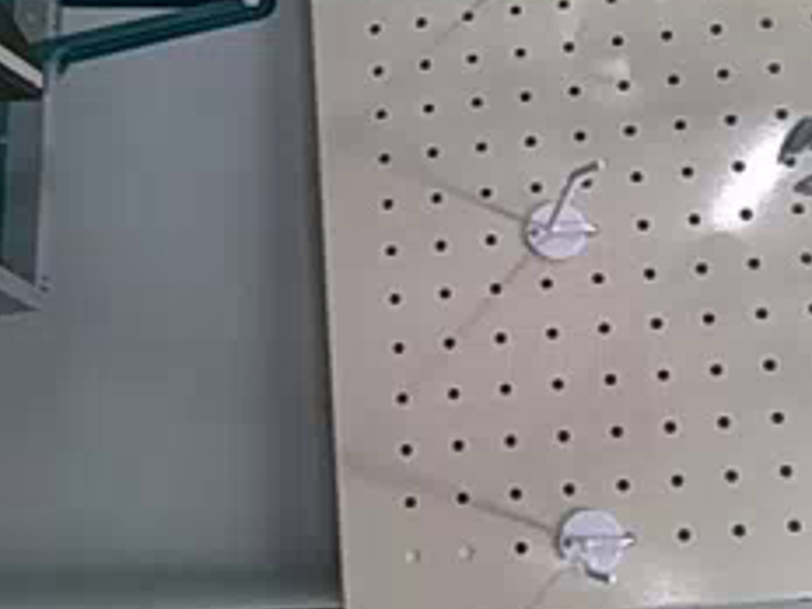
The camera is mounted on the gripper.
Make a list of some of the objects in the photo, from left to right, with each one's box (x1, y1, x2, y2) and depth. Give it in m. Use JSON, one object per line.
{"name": "white pegboard hook", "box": [525, 161, 606, 262], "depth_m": 0.431}
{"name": "white pegboard hook", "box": [556, 508, 637, 584], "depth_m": 0.403}

